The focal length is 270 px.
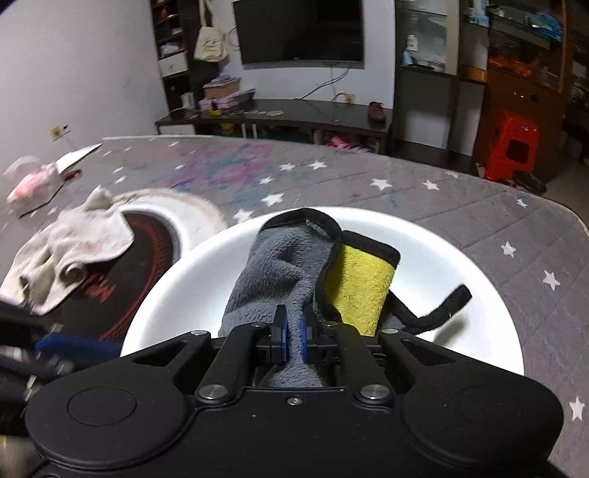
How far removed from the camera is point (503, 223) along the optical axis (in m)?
0.247

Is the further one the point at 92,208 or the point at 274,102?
the point at 274,102

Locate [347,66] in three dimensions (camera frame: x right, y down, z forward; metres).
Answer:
(0.388, -1.286, 1.678)

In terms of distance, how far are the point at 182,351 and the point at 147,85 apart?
8.071ft

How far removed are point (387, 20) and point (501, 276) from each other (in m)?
1.958

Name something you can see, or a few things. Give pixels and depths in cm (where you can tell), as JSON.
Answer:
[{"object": "grey cloth", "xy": [280, 272]}, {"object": "white bowl", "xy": [460, 257], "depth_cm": 15.6}]

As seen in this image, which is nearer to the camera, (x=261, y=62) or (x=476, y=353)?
(x=476, y=353)

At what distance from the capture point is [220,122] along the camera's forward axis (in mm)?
1800

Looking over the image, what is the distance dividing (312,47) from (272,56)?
0.338 meters

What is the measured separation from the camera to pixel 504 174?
4.448 feet

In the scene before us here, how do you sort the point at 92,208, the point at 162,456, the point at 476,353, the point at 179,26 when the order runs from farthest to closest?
the point at 179,26 → the point at 92,208 → the point at 476,353 → the point at 162,456

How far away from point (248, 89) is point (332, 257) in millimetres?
2390

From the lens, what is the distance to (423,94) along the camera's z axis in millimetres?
1495

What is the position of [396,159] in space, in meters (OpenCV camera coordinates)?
(0.143, -0.116, 0.355)

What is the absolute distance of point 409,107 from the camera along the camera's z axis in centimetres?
159.9

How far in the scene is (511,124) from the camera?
117.1cm

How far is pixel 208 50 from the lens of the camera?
5.745 ft

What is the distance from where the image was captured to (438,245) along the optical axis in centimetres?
16.7
